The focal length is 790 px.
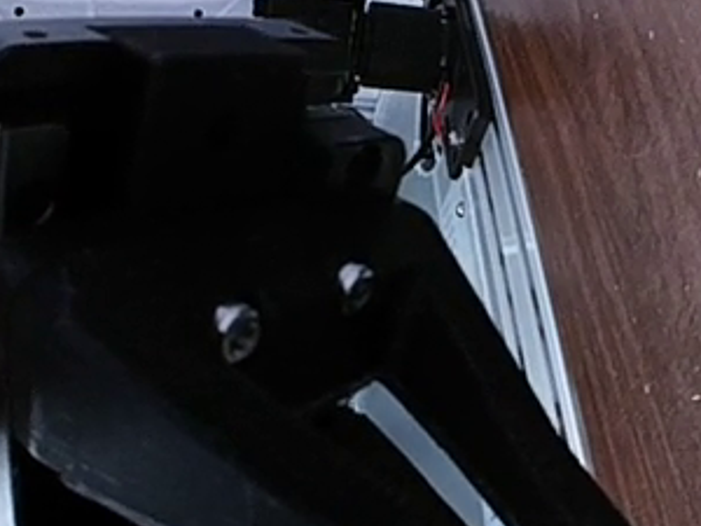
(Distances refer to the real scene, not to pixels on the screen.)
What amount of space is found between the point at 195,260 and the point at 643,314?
23.2 centimetres

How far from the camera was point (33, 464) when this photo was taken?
8.9cm

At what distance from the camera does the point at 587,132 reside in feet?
1.123

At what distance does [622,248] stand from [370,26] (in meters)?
0.287

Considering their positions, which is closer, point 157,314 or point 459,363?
point 157,314

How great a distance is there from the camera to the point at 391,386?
0.377 ft

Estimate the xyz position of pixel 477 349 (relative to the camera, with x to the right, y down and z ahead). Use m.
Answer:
(0.017, 0.011, 0.103)

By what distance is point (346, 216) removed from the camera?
0.111m

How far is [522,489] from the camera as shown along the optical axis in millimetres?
92

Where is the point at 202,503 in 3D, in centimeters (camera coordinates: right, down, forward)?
(-1.5, 2.4, 7.6)

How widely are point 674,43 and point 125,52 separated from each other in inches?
9.36

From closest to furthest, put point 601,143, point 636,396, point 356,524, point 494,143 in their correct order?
point 356,524
point 636,396
point 601,143
point 494,143

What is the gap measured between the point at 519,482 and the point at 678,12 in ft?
0.764

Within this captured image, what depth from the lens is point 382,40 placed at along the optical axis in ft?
1.733

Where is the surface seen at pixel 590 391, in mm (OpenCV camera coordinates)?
(101, 54, 323)

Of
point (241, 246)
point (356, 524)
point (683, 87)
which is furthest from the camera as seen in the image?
point (683, 87)

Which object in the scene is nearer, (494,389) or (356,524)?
(356,524)

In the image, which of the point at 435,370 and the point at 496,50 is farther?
the point at 496,50

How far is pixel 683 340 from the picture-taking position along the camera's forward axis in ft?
0.832

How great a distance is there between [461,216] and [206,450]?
1.501 ft

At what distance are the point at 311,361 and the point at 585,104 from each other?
0.280 meters

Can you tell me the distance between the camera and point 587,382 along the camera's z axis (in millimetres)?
327

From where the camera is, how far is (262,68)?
101 millimetres
